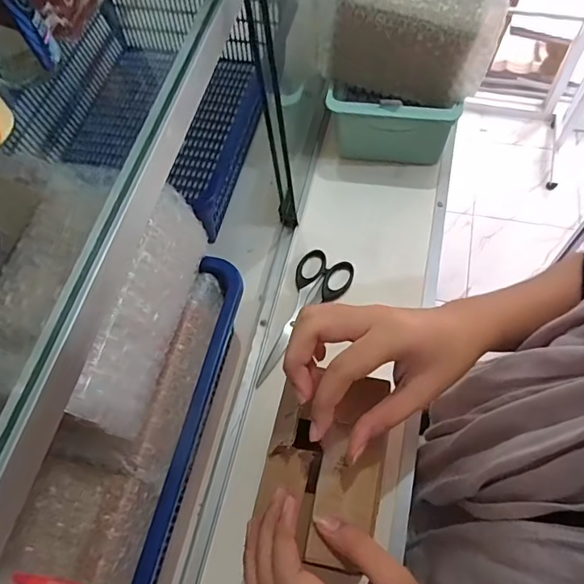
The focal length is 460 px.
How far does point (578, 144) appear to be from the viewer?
1.870m

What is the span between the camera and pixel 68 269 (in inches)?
11.79

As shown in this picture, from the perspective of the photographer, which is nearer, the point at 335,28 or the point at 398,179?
the point at 335,28

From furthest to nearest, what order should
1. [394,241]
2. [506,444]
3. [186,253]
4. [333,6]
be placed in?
[394,241] → [333,6] → [186,253] → [506,444]

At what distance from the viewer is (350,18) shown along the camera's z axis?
0.432 m

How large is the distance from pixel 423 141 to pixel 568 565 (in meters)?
0.403

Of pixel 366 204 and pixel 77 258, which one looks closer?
pixel 77 258

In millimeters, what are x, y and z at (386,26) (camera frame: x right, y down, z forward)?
(87, -240, 428)

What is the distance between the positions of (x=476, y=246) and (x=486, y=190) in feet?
0.829

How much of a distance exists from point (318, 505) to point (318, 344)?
10.8 cm

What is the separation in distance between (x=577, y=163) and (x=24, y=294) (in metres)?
2.109

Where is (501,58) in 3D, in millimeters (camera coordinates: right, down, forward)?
(1107, -1227, 2442)

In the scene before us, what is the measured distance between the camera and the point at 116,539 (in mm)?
311

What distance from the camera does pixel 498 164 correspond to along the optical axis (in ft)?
6.037

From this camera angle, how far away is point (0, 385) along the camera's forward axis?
0.878 ft

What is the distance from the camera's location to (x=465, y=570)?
295mm

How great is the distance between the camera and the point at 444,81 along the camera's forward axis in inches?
17.93

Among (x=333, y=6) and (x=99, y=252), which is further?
(x=333, y=6)

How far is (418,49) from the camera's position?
437mm

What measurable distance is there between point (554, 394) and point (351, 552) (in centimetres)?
15.3

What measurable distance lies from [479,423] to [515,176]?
5.832ft

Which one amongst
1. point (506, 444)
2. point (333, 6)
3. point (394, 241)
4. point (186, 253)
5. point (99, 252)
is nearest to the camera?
point (506, 444)

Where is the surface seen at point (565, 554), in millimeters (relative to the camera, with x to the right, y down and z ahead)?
(142, 137, 224)
